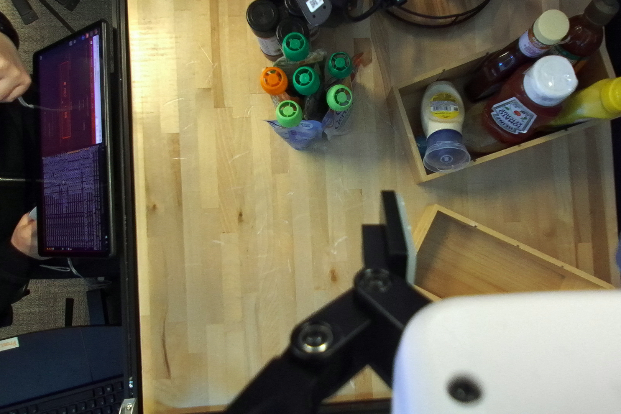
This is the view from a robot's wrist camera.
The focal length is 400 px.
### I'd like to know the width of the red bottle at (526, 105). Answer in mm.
roughly 71 mm

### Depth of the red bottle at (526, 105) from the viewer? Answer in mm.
roughly 484 mm

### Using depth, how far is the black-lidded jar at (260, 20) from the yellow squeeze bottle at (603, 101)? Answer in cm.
roughly 43.7 cm

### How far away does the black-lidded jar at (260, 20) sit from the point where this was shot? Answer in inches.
roughly 20.9 in

